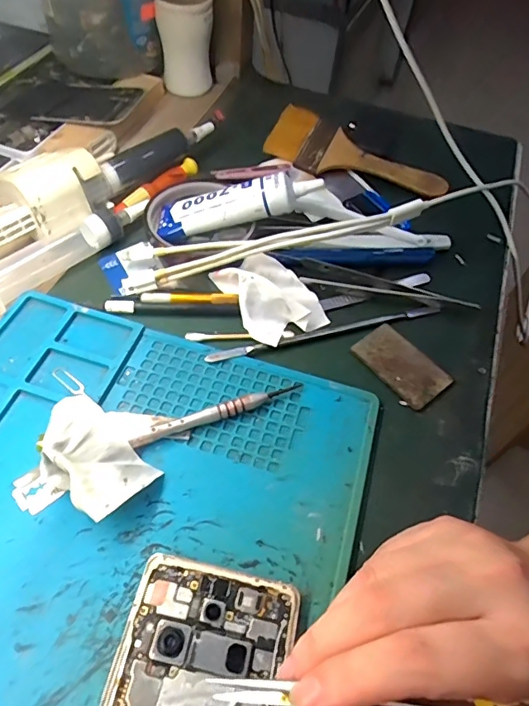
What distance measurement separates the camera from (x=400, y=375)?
0.31 meters

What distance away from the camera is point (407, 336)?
33.3 cm

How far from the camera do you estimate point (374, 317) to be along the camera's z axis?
33.6 cm

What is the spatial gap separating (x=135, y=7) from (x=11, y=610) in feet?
1.59

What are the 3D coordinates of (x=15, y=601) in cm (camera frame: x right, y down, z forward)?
(-11.6, 11.5, 22.4)

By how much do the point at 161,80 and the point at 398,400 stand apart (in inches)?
16.07

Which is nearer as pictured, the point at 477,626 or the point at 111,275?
the point at 477,626

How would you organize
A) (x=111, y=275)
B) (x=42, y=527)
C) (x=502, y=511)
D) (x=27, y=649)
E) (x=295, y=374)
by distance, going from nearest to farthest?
(x=27, y=649), (x=42, y=527), (x=295, y=374), (x=111, y=275), (x=502, y=511)

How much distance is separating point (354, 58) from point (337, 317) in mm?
922

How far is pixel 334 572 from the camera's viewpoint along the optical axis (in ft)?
0.79

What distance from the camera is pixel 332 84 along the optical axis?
1099 millimetres

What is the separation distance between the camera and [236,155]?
17.53 inches

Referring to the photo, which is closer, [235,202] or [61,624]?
[61,624]

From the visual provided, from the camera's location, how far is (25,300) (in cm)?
32.4

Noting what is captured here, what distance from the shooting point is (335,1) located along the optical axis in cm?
98.8

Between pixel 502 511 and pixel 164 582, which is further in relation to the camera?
pixel 502 511

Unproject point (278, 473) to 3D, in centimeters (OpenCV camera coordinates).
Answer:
(0.8, 6.7, 27.0)

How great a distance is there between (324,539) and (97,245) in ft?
0.84

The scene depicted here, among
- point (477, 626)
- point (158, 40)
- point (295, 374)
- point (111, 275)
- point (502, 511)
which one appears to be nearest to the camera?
point (477, 626)

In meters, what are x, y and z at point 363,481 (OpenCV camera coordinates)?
(0.055, 0.072, 0.269)

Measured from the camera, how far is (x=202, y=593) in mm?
226

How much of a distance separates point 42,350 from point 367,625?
0.789 feet

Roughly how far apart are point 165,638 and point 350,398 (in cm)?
16.3
